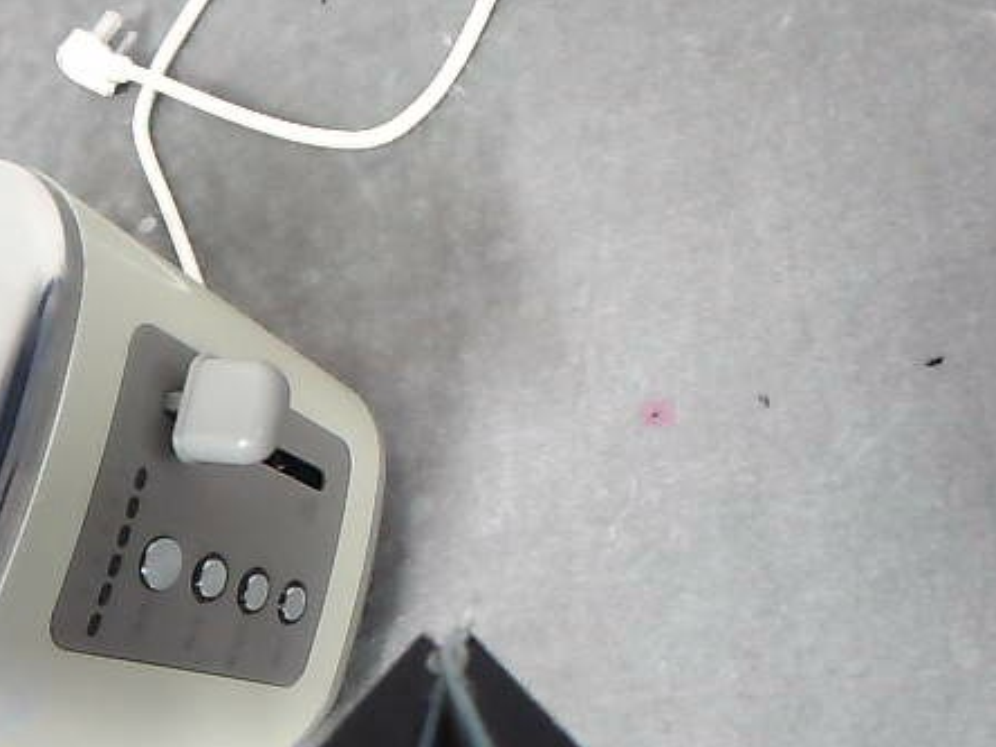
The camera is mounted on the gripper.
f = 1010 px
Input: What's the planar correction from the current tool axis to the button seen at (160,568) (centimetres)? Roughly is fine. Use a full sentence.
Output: In the tool frame, pointing the fingers straight at the button seen at (160,568) calls for a shift of 8 cm to the left and 5 cm down.
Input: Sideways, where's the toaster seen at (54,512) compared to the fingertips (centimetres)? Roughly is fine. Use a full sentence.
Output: Taken left-right from the claw, the toaster seen at (54,512) is located 9 cm to the left.
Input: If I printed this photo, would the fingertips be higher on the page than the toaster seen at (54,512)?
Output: No.
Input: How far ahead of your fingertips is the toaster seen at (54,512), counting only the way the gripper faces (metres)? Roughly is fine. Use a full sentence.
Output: Counting only the direction the gripper points, the toaster seen at (54,512) is ahead of the jaw tips by 0.10 m.
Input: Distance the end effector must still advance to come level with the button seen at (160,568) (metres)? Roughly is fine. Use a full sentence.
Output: Depth-wise, along the approach, the button seen at (160,568) lies in front of the fingers by 0.12 m.
